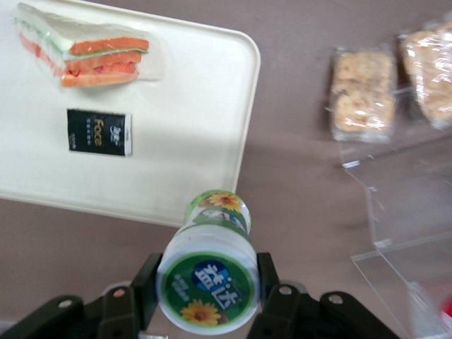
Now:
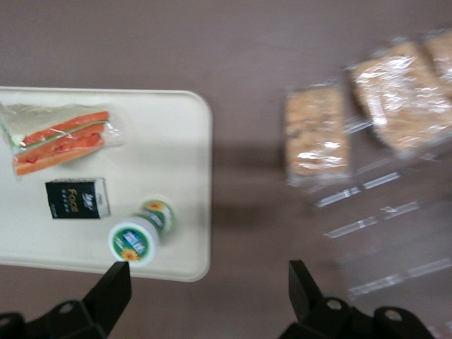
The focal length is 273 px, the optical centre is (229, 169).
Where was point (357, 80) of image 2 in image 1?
[410, 49]
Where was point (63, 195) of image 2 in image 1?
[88, 125]
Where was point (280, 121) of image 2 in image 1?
[326, 79]
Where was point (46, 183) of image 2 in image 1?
[68, 110]
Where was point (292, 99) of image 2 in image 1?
[346, 58]
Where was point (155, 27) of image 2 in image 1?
out of view
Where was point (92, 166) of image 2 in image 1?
[119, 99]
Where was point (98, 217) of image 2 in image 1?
[122, 154]
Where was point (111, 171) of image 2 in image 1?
[141, 107]
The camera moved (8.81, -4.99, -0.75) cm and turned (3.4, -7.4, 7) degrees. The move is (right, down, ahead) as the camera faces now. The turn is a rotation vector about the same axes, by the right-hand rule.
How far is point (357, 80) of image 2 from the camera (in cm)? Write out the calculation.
Same point in image 1: (410, 49)
Lens distortion: small
Without the rotation = (410, 49) rotated by (-3.4, 7.4, -7) degrees = (443, 33)
Disparity in x = 443 − 357 = 86 px
Pixels from centre = 443 − 229 = 214 px
Depth = (focal length × move right − pixels from centre × move ahead) ÷ disparity = (273 × 8.81 − 214 × (-0.75)) ÷ 86 = (2405.13 − (-160.5)) ÷ 86 = 2565.63 ÷ 86 = 29.8 cm
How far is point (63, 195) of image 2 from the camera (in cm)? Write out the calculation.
Same point in image 1: (88, 125)
Lens distortion: small
Without the rotation = (88, 125) rotated by (-3.4, 7.4, -7) degrees = (128, 158)
Disparity in x = 128 − 63 = 65 px
Pixels from centre = 128 − 229 = -101 px
Depth = (focal length × move right − pixels from centre × move ahead) ÷ disparity = (273 × 8.81 − (-101) × (-0.75)) ÷ 65 = (2405.13 − 75.75) ÷ 65 = 2329.38 ÷ 65 = 35.8 cm
